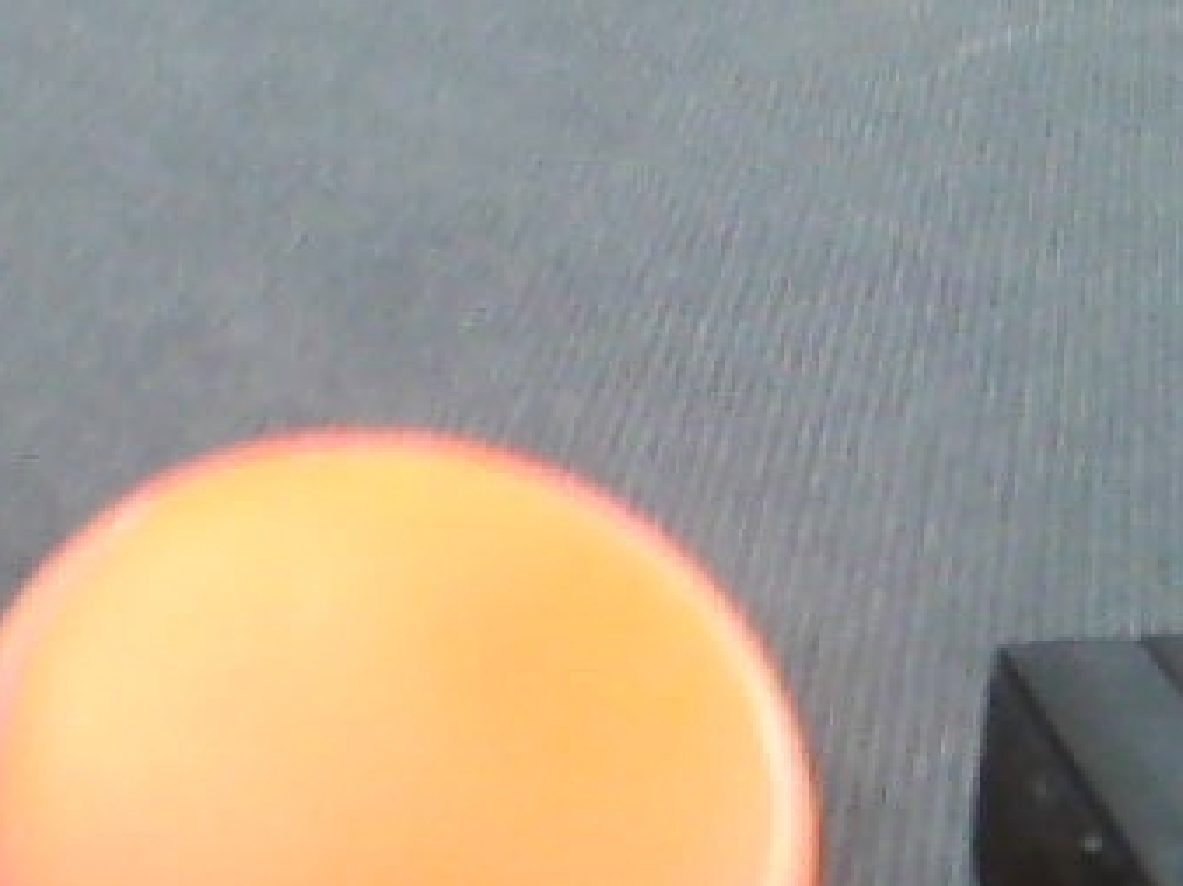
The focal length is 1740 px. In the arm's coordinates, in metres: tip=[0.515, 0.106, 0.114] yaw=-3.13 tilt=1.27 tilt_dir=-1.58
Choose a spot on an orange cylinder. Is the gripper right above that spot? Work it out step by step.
Orange cylinder: pixel (386, 772)
Going straight down, the gripper lands at: (367, 690)
Error right in the picture: about -0.002 m
Error up in the picture: about -0.023 m
Picture right, in the arm's axes = (cos(yaw), sin(yaw)) = (cos(-3.13), sin(-3.13)) = (-1.000, -0.012)
Picture up, in the arm's axes = (-sin(yaw), cos(yaw)) = (0.012, -1.000)
Move = error right * picture right + error up * picture up = -0.002 * (-1.000, -0.012) + (-0.023) * (0.012, -1.000) = (0.002, 0.023) m
Target = tip + move = (0.515, 0.106) + (0.002, 0.023) = (0.517, 0.129) m
Distance to move = sqrt(0.002^2 + 0.023^2) = 0.023 m
Lined up (within 0.02 m)? 0.023 >= 0.02, so no
